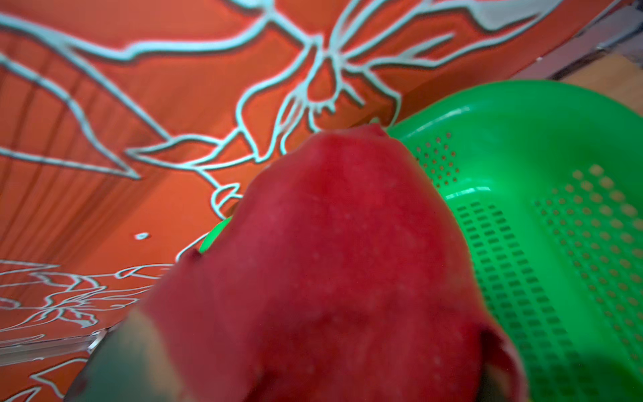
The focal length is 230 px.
Which is at less depth: the spot at pixel (497, 188) or the green basket at (556, 208)?
the green basket at (556, 208)
Could you tell me how far apart the green basket at (556, 208) and the spot at pixel (93, 231) really are in inches? Round it.
18 inches
What's the distance from my viewpoint to the spot at pixel (510, 223) in inches? Round it.
8 inches
